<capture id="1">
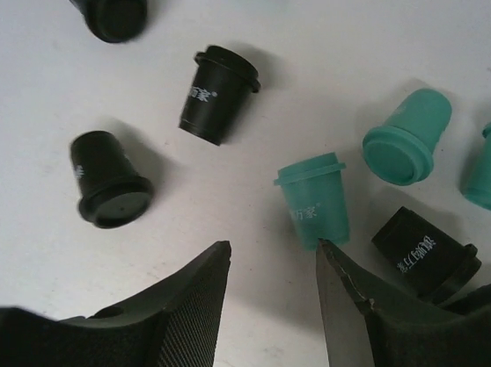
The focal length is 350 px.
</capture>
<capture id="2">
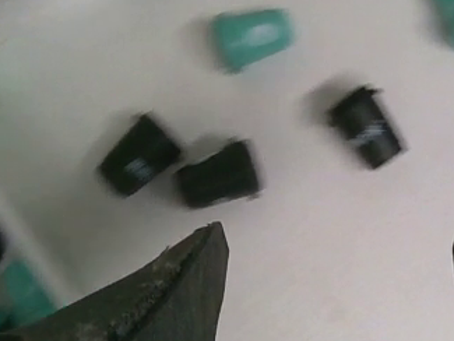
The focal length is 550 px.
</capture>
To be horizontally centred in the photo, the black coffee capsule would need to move left.
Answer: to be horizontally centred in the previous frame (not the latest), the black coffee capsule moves right.
